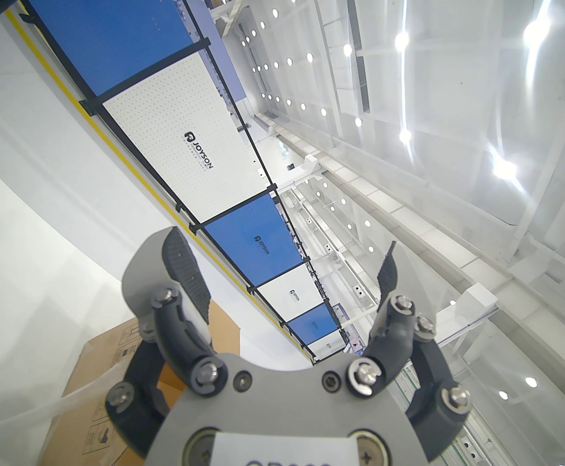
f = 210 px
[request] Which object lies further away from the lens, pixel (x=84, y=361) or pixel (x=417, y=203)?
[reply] Pixel (x=417, y=203)
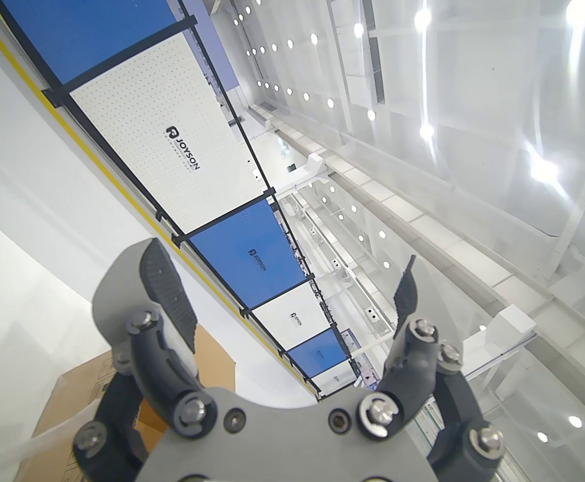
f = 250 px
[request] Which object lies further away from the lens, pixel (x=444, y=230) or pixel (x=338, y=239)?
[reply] Pixel (x=338, y=239)
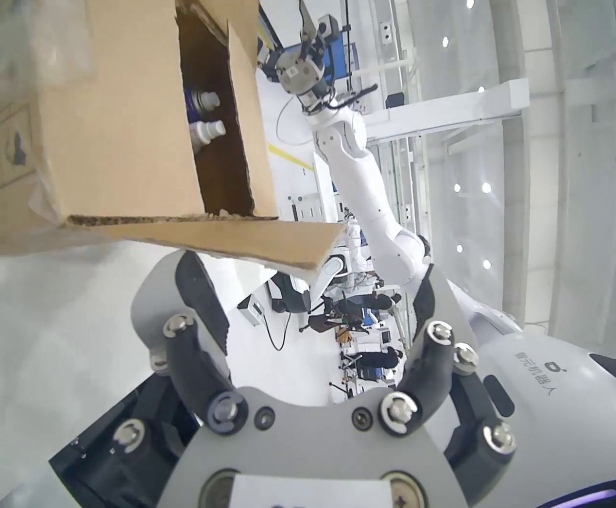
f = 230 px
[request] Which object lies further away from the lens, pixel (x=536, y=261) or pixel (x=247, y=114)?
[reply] Pixel (x=536, y=261)
